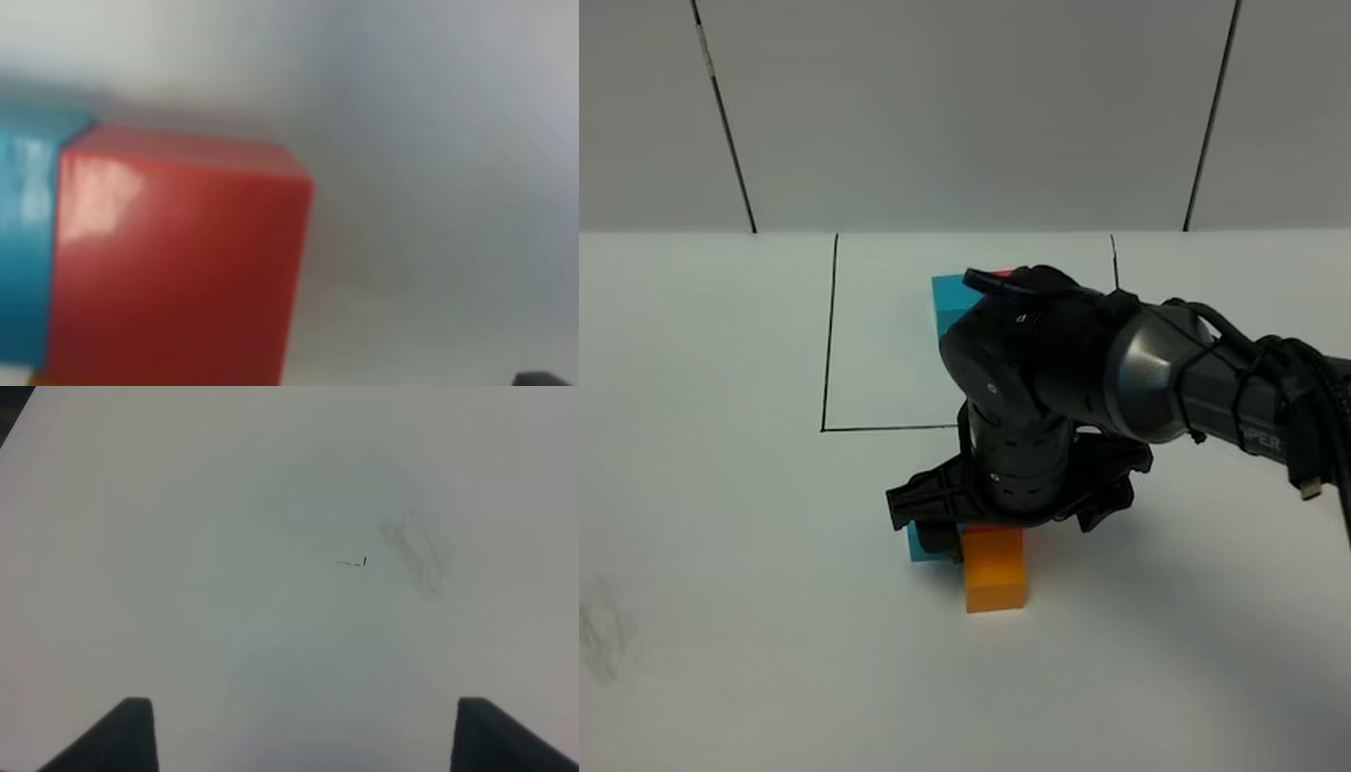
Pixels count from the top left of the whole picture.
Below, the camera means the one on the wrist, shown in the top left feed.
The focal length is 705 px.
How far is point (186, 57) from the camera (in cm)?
14.7
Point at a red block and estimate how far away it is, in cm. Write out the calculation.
Position in the image: (175, 260)
Edge pixels: (54, 250), (298, 272)
Apparent size = √((298 − 54)² + (272 − 250)²) = 245 px
Physical size ≈ 4.1 cm
Depth = focal length × physical size ÷ apparent size = 705 × 4.1 ÷ 245 = 11.8 cm
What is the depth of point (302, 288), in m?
0.162
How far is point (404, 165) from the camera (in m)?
0.155
